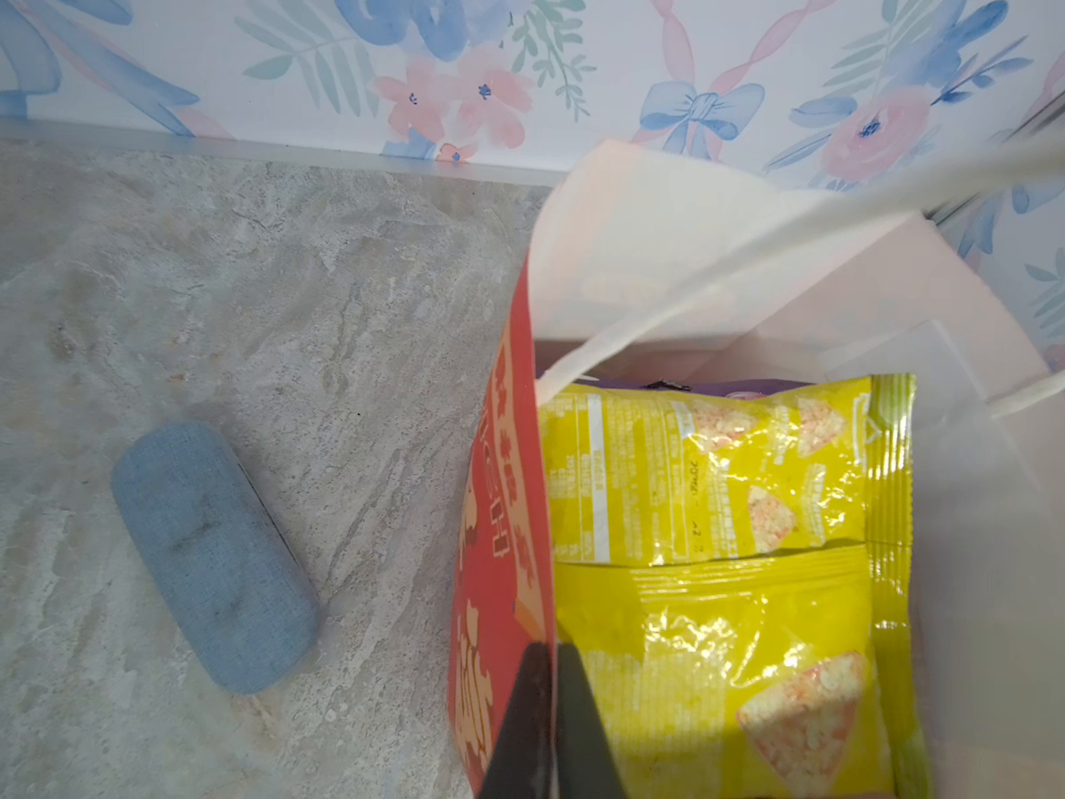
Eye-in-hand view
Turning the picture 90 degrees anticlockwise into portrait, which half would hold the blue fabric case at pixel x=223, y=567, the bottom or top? Bottom
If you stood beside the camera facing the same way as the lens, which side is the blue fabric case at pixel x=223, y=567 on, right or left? Left
